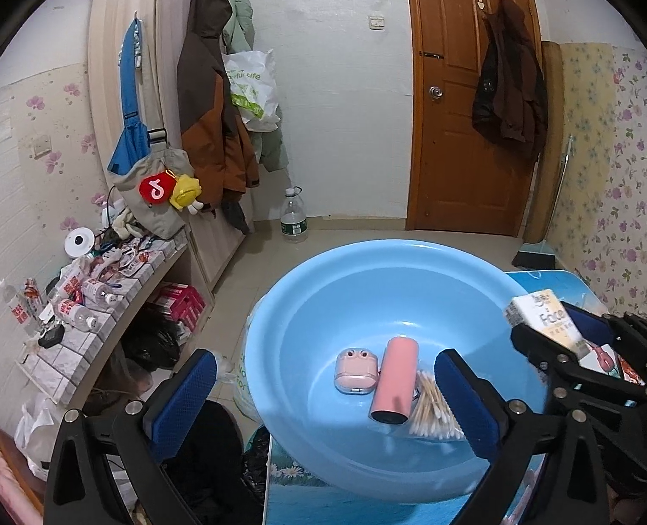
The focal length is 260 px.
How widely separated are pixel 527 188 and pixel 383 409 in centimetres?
189.9

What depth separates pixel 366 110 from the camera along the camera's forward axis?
1263 mm

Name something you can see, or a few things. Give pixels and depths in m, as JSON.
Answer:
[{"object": "cotton swabs", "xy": [431, 405], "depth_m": 0.183}, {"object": "blue basin", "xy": [368, 259], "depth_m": 0.283}, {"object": "pink tube", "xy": [393, 384], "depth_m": 0.208}, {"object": "pink earbud case", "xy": [355, 369], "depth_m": 0.228}]

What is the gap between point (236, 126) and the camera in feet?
2.733

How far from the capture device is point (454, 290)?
0.264 meters

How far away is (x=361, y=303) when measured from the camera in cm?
28.5

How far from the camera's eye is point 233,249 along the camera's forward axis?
4.481 feet

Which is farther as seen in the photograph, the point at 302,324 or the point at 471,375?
the point at 302,324

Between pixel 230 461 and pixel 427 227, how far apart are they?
1.646 metres

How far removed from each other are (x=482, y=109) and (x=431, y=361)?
1477 mm

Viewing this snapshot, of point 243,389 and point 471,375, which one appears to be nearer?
point 471,375

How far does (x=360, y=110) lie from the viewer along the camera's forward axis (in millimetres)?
1268

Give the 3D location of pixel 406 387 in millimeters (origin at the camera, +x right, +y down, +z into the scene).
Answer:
(74, 111, 205)

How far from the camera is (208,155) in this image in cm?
81.7

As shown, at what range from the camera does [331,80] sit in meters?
1.177

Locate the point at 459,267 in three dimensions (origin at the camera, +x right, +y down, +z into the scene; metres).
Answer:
(0.149, 0.005, 0.260)

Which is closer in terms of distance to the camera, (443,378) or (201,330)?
(443,378)

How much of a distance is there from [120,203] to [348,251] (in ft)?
3.520
